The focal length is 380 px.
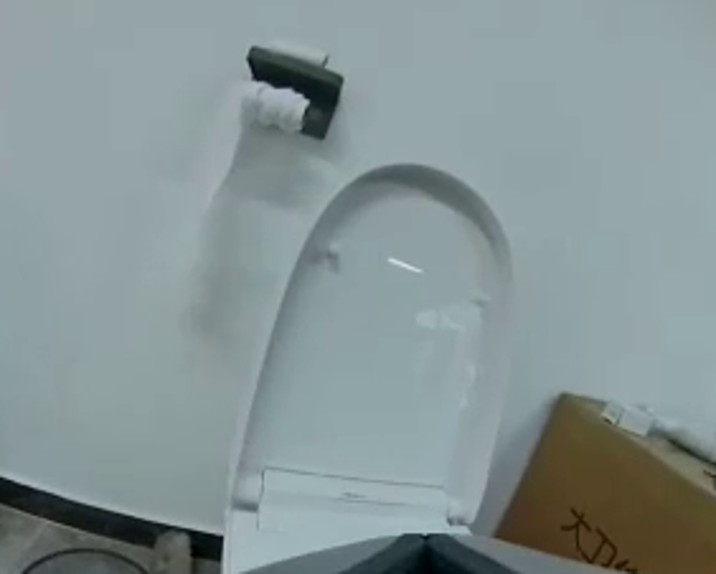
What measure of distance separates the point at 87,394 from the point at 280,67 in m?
0.757

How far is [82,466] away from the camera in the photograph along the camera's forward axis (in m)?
0.765

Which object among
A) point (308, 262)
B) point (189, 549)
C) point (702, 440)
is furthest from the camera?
point (189, 549)

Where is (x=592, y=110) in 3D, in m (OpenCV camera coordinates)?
(0.538, -0.442, 0.791)

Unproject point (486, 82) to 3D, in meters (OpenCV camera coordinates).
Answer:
(0.257, -0.444, 0.759)

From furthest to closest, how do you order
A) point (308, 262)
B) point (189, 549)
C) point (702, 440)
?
point (189, 549), point (702, 440), point (308, 262)

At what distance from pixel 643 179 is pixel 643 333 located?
1.390 feet

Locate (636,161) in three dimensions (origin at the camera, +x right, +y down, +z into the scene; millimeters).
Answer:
(686, -347, 818)

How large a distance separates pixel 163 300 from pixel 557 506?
0.963 metres

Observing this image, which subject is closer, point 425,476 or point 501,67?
point 425,476

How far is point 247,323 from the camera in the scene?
0.770 m

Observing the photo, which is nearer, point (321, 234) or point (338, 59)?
point (321, 234)

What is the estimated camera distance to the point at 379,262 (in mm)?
571

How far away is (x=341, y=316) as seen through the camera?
0.554m

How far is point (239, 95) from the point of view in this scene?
0.632 metres

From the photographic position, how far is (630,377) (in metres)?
0.892

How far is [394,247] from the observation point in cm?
57.6

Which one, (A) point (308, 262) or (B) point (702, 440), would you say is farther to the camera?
(B) point (702, 440)

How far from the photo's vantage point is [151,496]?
2.594 ft

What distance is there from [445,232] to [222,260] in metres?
0.429

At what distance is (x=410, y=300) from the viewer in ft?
1.909

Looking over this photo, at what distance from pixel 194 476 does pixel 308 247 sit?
63.3 cm

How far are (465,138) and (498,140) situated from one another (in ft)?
0.250
